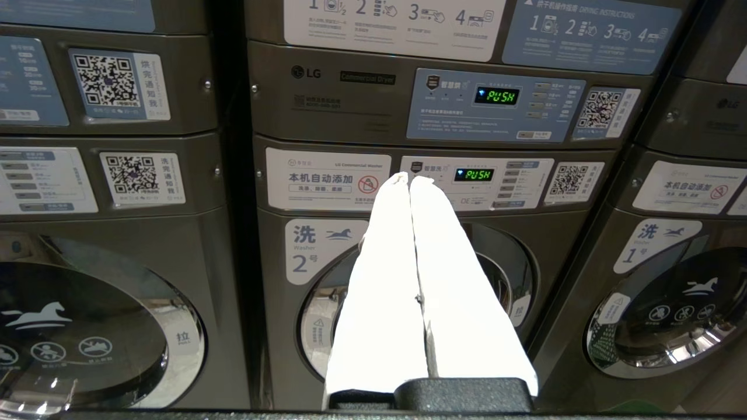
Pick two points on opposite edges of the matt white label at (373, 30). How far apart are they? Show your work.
Physical size ~ 28.5 cm
Edges: (284, 30), (498, 30)
Apparent size = 498 - 284 = 214 px
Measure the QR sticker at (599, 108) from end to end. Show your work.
Physical size ~ 6.2 cm
Edges: (591, 127), (607, 91)
Apparent size = sqrt((607 - 591)**2 + (127 - 91)**2) = 39 px
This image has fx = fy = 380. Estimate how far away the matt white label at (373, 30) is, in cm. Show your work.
Distance from the camera = focal length * physical size / apparent size = 380 * 28.5 / 214 = 50.6 cm
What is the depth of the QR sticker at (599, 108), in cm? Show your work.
Distance from the camera = focal length * physical size / apparent size = 380 * 6.2 / 39 = 60.4 cm
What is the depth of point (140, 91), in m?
0.50
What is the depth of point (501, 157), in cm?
63.6
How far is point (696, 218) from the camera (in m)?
0.78
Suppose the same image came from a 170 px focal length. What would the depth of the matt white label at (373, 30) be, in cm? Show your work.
Distance from the camera = focal length * physical size / apparent size = 170 * 28.5 / 214 = 22.6 cm
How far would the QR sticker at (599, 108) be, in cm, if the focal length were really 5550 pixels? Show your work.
Distance from the camera = focal length * physical size / apparent size = 5550 * 6.2 / 39 = 882.3 cm
